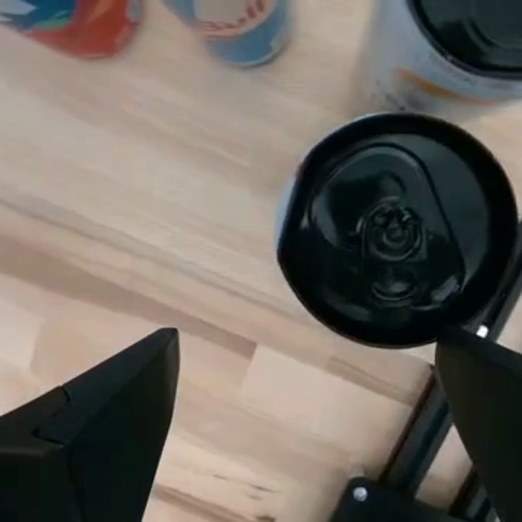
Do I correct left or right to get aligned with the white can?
Right.
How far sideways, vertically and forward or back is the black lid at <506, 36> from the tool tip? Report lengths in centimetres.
Right: 4 centimetres, up: 7 centimetres, forward: 2 centimetres.
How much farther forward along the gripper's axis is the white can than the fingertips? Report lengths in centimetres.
Around 4 centimetres.
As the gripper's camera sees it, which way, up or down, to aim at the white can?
Up.
